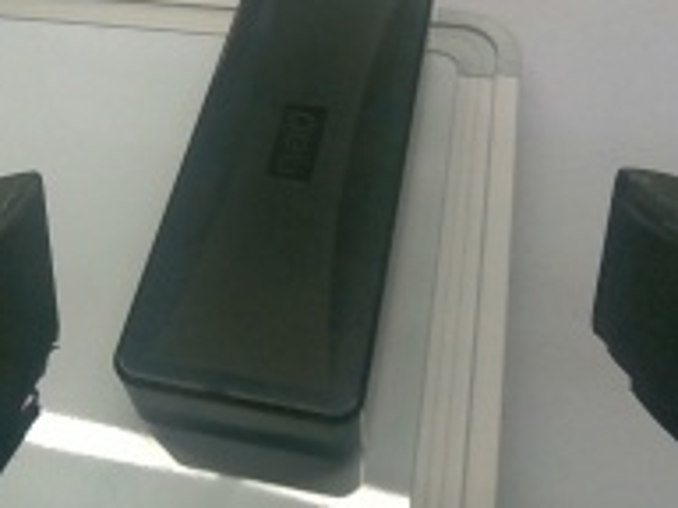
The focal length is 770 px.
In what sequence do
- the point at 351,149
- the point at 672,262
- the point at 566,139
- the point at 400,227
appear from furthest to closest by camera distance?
the point at 566,139 → the point at 400,227 → the point at 351,149 → the point at 672,262

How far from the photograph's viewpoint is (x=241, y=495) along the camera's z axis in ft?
0.55

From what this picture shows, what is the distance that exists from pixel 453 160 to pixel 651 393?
0.388ft

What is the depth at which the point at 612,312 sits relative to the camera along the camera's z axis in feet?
0.33

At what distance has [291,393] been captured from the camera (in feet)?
0.48

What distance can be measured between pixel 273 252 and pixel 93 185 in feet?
0.25

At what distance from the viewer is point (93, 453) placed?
17.2cm

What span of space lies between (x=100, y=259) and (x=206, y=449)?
5.9 cm

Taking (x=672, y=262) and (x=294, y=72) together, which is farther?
(x=294, y=72)

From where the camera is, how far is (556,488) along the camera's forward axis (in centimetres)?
17.4

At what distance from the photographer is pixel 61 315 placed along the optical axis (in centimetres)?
18.9

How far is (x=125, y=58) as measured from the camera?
0.23m

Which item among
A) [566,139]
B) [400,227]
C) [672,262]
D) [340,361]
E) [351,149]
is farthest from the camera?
[566,139]

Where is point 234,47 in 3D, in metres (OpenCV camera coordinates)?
(-0.026, -0.052, 0.188)

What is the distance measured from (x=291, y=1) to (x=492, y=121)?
63 millimetres

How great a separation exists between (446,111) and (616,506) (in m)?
0.11

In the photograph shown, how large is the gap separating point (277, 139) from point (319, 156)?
11 mm

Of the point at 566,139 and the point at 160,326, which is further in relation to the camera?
the point at 566,139

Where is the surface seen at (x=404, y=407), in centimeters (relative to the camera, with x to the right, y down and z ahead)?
(1.4, 3.4, 17.7)

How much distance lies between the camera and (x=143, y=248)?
198 mm

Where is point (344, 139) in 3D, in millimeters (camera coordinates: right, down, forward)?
(1, -26, 174)

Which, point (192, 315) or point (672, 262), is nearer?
point (672, 262)

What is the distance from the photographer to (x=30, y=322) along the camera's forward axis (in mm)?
89
